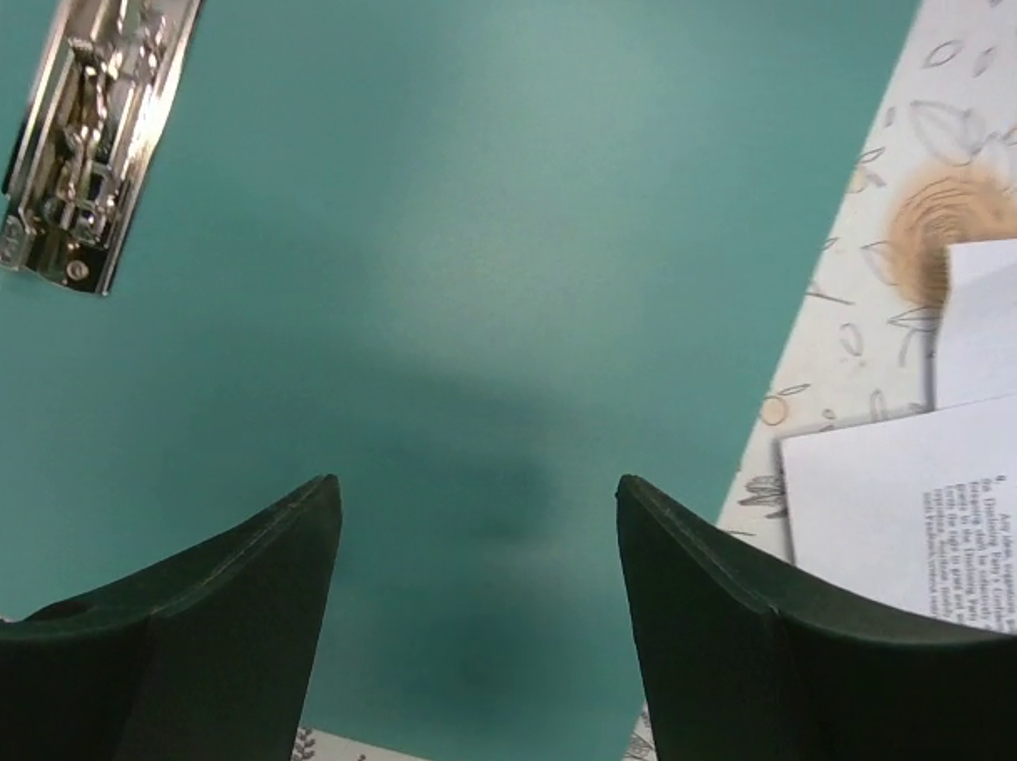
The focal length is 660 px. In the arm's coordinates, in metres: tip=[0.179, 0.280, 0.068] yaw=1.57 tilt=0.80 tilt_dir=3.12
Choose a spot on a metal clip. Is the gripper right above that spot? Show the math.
Metal clip: at (102, 95)
Where the gripper would land: (476, 456)
Offset right in the image ≈ -0.107 m
Offset up in the image ≈ 0.106 m
Image right, in the arm's axes = (cos(yaw), sin(yaw)) = (cos(1.57), sin(1.57)) = (0.001, 1.000)
Image up, in the arm's axes = (-sin(yaw), cos(yaw)) = (-1.000, 0.001)
Move = offset right × image right + offset up × image up = -0.107 × (0.001, 1.000) + 0.106 × (-1.000, 0.001) = (-0.106, -0.107) m
Target = tip + move = (0.179, 0.280) + (-0.106, -0.107) = (0.073, 0.173) m
Distance to move = √((-0.106)² + (-0.107)²) = 0.151 m
Lined up (within 0.02 m)? 0.151 ≥ 0.02, so no
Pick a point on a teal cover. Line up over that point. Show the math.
Teal cover: at (470, 257)
Where the gripper would land: (476, 456)
Offset right in the image ≈ -0.002 m
Offset up in the image ≈ 0.061 m
Image right, in the arm's axes = (cos(yaw), sin(yaw)) = (cos(1.57), sin(1.57)) = (0.001, 1.000)
Image up, in the arm's axes = (-sin(yaw), cos(yaw)) = (-1.000, 0.001)
Move = offset right × image right + offset up × image up = -0.002 × (0.001, 1.000) + 0.061 × (-1.000, 0.001) = (-0.061, -0.002) m
Target = tip + move = (0.179, 0.280) + (-0.061, -0.002) = (0.118, 0.278) m
Distance to move = √((-0.061)² + (-0.002)²) = 0.061 m
Lined up before the move (within 0.02 m)? 0.061 ≥ 0.02, so no
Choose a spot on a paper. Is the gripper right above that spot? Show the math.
Paper: at (977, 332)
Where the gripper would land: (476, 456)
Offset right in the image ≈ 0.158 m
Offset up in the image ≈ 0.038 m
Image right, in the arm's axes = (cos(yaw), sin(yaw)) = (cos(1.57), sin(1.57)) = (0.001, 1.000)
Image up, in the arm's axes = (-sin(yaw), cos(yaw)) = (-1.000, 0.001)
Move = offset right × image right + offset up × image up = 0.158 × (0.001, 1.000) + 0.038 × (-1.000, 0.001) = (-0.038, 0.158) m
Target = tip + move = (0.179, 0.280) + (-0.038, 0.158) = (0.141, 0.438) m
Distance to move = √((-0.038)² + 0.158²) = 0.163 m
Lined up (within 0.02 m)? 0.163 ≥ 0.02, so no
